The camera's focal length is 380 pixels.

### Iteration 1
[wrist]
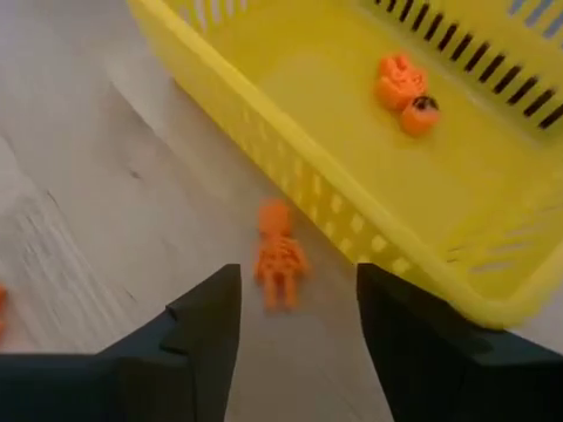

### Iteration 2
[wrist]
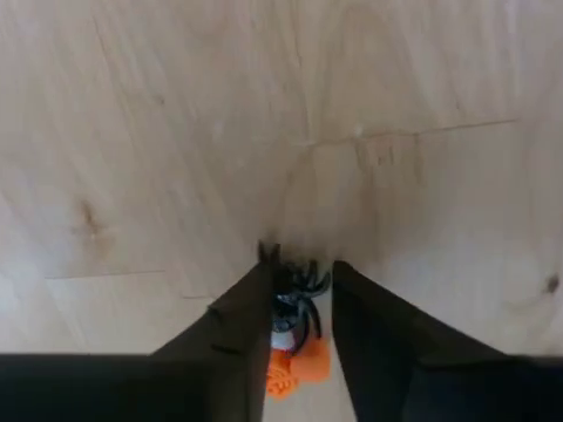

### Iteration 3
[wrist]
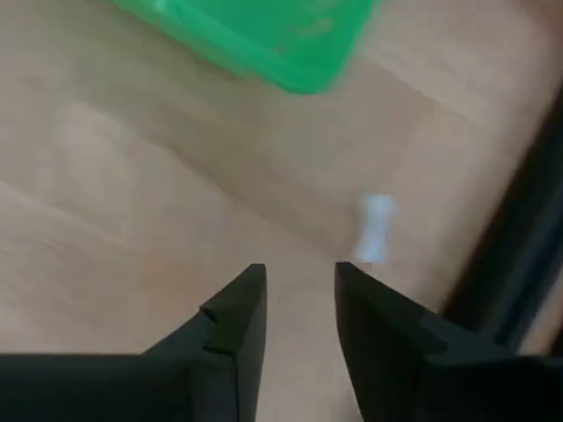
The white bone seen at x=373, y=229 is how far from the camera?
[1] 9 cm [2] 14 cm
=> 2
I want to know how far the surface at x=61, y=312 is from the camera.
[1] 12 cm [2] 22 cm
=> 1
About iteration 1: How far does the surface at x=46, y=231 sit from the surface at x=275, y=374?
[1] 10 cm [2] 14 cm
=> 1
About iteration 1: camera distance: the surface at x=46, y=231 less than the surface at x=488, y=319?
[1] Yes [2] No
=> 2
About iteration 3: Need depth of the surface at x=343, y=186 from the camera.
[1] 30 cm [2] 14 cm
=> 2
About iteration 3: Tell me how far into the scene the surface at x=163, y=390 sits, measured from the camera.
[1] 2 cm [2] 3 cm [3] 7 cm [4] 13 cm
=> 2
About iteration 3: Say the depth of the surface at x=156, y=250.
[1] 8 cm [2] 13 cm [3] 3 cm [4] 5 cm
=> 2
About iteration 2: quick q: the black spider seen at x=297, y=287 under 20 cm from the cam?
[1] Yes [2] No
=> 1
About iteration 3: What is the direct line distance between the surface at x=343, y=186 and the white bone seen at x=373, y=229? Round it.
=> 2 cm
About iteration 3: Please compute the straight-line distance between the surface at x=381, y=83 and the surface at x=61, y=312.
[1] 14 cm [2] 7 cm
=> 1
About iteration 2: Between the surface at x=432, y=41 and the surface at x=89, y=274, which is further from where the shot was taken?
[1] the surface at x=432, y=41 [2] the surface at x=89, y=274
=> 2
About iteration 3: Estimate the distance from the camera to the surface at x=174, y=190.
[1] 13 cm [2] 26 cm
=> 1
